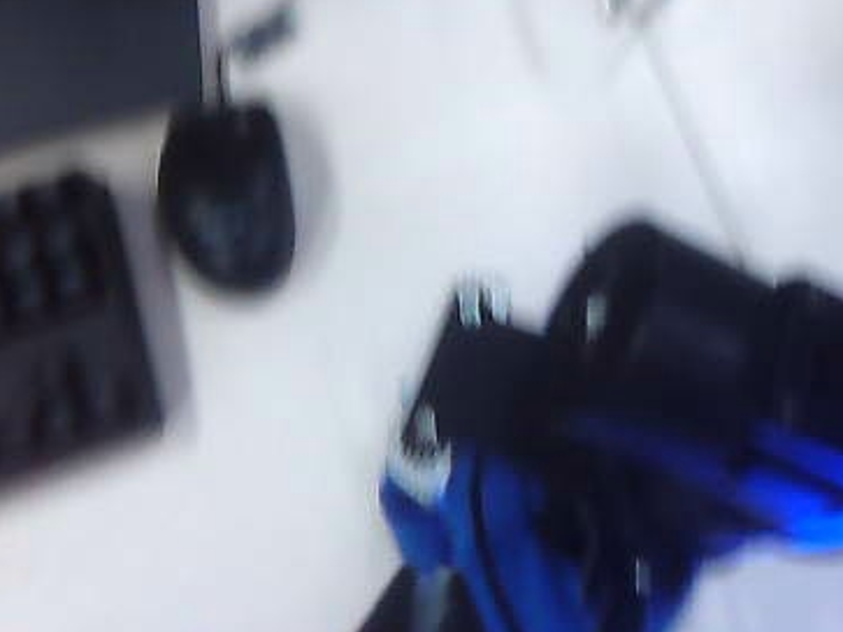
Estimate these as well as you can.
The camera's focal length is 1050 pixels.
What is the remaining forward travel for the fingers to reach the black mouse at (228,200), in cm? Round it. Approximately 36 centimeters.
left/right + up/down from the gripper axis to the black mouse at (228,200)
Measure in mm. Left by 138 millimeters, then down by 178 millimeters.
